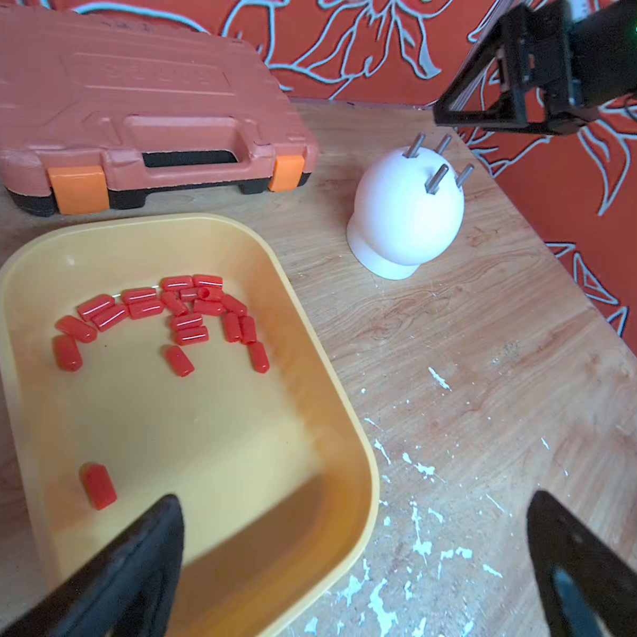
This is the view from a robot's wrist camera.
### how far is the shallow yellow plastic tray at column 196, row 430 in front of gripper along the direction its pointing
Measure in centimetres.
Roughly 13.0cm

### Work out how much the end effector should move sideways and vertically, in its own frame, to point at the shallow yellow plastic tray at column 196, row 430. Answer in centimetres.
11.3cm to the left, 10.2cm down

